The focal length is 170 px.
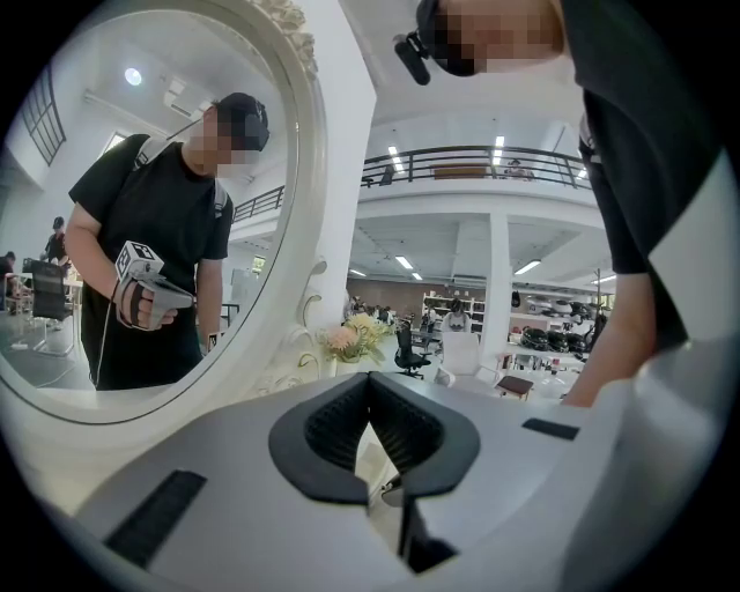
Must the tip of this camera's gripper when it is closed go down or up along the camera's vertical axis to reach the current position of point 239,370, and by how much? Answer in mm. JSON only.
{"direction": "down", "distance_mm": 39}

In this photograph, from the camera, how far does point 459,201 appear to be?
6.834 ft

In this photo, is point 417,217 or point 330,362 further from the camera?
point 417,217

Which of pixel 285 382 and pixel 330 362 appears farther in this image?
pixel 330 362

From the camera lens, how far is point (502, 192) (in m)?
1.782

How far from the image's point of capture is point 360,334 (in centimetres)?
37.8

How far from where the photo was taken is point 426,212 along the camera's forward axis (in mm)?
2296

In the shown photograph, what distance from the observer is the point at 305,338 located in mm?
286

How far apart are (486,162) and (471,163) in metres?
0.263

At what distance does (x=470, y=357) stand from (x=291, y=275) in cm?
174.6

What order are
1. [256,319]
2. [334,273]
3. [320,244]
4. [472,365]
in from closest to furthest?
[256,319] < [320,244] < [334,273] < [472,365]

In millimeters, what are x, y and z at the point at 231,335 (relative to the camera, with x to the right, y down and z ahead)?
(-175, 55, 186)

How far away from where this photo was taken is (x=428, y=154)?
99.39 inches

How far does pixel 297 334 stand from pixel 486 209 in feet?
8.522

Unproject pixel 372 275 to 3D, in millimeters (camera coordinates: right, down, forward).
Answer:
(122, -509, 5014)

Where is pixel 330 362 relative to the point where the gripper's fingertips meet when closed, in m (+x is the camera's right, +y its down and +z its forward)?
(-0.095, 0.104, 0.265)

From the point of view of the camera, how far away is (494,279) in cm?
175.0

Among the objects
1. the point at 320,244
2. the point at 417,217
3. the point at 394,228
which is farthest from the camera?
the point at 394,228

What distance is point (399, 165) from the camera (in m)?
2.726

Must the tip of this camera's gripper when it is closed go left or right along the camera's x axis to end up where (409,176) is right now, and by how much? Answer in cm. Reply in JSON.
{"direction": "right", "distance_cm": 68.2}

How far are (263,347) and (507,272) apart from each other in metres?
2.308

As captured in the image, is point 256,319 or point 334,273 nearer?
point 256,319

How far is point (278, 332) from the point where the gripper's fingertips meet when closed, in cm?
17.2

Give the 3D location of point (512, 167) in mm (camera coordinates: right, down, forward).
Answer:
(2281, -2003, 1918)

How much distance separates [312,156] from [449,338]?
1.663m

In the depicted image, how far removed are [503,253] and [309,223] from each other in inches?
89.60

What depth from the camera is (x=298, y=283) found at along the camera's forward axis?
0.252 metres
